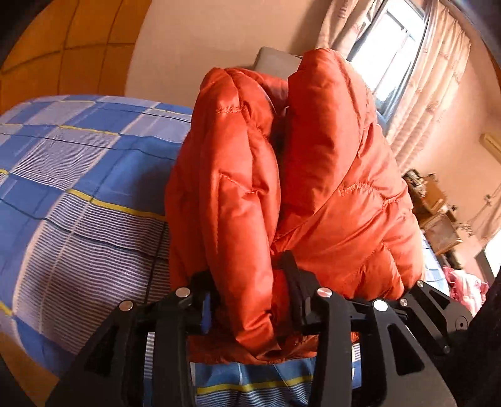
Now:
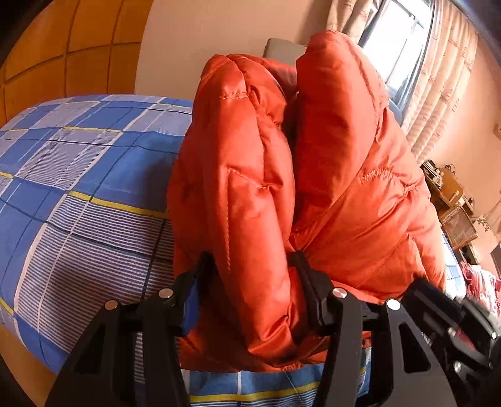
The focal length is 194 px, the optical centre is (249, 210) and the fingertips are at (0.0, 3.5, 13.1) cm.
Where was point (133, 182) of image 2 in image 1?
[132, 185]
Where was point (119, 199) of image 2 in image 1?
[119, 201]
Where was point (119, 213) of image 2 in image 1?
[120, 215]
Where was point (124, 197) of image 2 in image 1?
[124, 199]
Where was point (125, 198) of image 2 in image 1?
[125, 200]
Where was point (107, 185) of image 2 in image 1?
[107, 187]
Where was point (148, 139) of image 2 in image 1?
[145, 143]
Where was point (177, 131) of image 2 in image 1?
[173, 137]
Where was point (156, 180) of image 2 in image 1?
[154, 183]
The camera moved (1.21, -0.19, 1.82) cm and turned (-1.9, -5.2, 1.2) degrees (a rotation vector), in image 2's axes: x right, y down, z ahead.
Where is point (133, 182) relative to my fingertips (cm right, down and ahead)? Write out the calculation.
Same point in image 1: (132, 185)
Lens distortion: large, but it has little effect on this depth
With the camera's turn undone = (132, 185) rotated by (1.9, 5.2, -1.2) degrees = (154, 182)
Shift in x = 154 - 133 = 21 px
Pixels from centre = 154 - 249 = -95 px
Depth = (focal length * move right - pixels from centre * move ahead) / shift = (194 * 1.21 - (-95) * 1.82) / 21 = (234.74 - (-172.9)) / 21 = 407.64 / 21 = 19.4 cm
Right of the camera ≈ -13.5 cm
Down from the camera ≈ -3.3 cm
From the fingertips = (right, down, depth) - fingertips = (-13.5, -3.3, 19.4) - (0.0, 3.5, 13.1) = (-13.5, -6.8, 6.3) cm
Between the fingers? no
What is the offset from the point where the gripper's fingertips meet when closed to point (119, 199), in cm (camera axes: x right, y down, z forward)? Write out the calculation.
Same point in image 1: (119, 201)
Lens distortion: large, but it has little effect on this depth
With the camera's turn undone = (119, 201) rotated by (1.9, 5.2, -1.2) degrees = (143, 198)
Shift in x = 143 - 119 = 24 px
Pixels from centre = 143 - 249 = -106 px
Depth = (focal length * move right - pixels from centre * move ahead) / shift = (194 * 1.21 - (-106) * 1.82) / 24 = (234.74 - (-192.92)) / 24 = 427.66 / 24 = 17.8 cm
Right of the camera ≈ -14.4 cm
Down from the camera ≈ -1.3 cm
From the fingertips = (right, down, depth) - fingertips = (-14.4, -1.3, 17.8) - (0.0, 3.5, 13.1) = (-14.4, -4.8, 4.7) cm
Between the fingers? no
